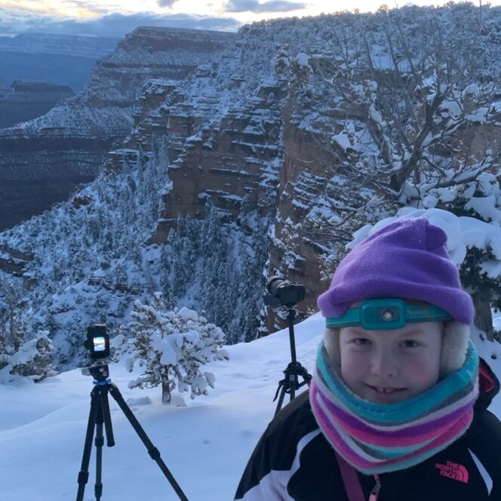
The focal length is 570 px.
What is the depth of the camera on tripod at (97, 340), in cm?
276.6
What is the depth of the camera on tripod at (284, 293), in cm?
296.9
